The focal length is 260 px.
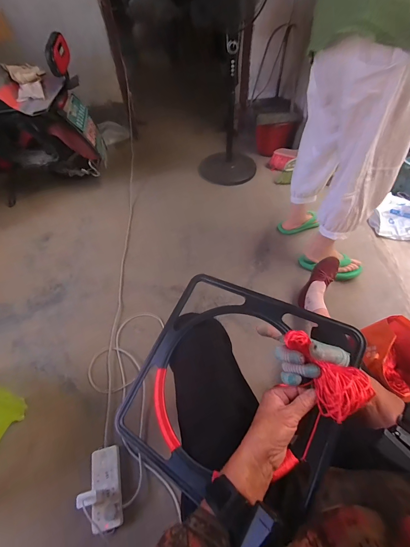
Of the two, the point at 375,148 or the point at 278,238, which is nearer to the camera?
the point at 375,148

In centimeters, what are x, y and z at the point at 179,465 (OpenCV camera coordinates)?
(-4.0, 30.0, 41.5)

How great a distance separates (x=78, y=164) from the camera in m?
1.627

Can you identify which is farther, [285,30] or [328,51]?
[285,30]

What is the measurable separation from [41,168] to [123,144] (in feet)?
2.310

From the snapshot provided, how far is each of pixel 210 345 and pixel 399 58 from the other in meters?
0.831

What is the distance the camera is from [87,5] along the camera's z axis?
155.8 centimetres

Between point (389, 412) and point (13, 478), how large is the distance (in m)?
1.025

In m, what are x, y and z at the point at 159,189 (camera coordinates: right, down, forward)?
(-0.329, -0.612, 1.919)

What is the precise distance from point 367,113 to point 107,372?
1.206 metres

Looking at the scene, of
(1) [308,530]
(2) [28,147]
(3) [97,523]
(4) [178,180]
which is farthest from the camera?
(4) [178,180]

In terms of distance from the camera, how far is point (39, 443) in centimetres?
87.1

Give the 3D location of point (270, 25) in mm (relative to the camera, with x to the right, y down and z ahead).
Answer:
(377, -1431, 1529)

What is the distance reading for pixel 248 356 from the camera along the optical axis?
3.807ft

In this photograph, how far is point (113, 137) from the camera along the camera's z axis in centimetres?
206.4

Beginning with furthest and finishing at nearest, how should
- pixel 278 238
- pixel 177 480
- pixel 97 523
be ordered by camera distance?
pixel 278 238 → pixel 97 523 → pixel 177 480

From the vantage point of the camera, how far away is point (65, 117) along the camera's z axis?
1370 millimetres

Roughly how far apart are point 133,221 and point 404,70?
1.338 m

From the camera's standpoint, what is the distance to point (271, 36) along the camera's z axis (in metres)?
1.516

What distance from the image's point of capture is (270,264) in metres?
1.297

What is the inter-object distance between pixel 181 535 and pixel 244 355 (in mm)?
873

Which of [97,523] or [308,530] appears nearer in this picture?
[308,530]

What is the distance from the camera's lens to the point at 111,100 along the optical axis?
1913 mm
